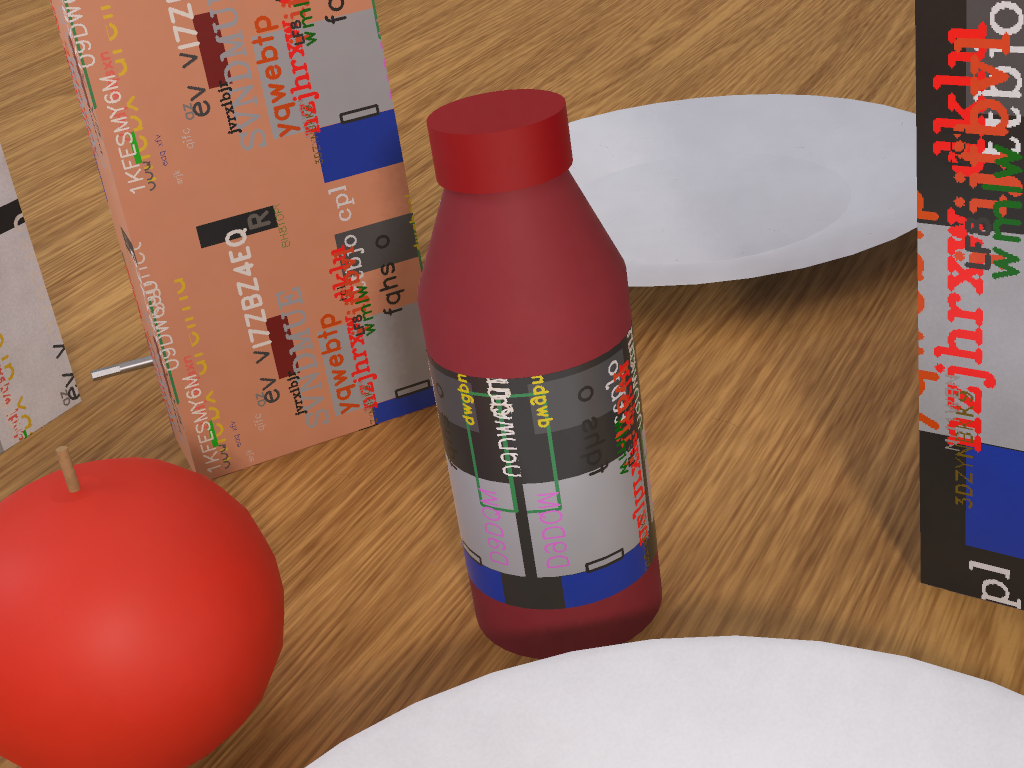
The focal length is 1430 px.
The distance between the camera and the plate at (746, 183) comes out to 0.596 m.
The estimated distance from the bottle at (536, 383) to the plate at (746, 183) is 0.313 m.
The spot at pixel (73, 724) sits 0.290 m from the camera.
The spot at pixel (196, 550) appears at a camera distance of 0.301 m.
